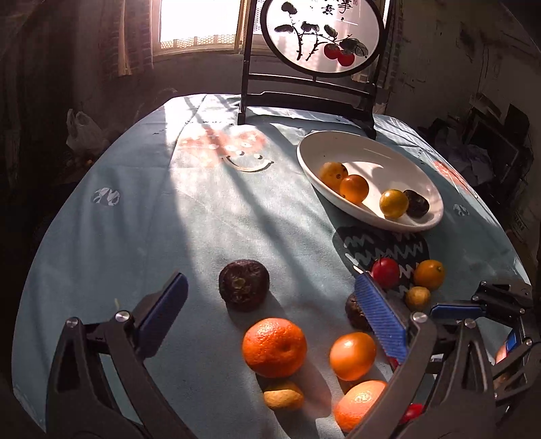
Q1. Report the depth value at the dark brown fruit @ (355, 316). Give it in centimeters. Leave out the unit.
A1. 14.6

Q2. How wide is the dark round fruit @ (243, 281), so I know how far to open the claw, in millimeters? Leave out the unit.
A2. 40

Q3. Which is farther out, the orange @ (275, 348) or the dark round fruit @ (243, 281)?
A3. dark round fruit

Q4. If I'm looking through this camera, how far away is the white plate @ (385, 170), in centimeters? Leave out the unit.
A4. 34.7

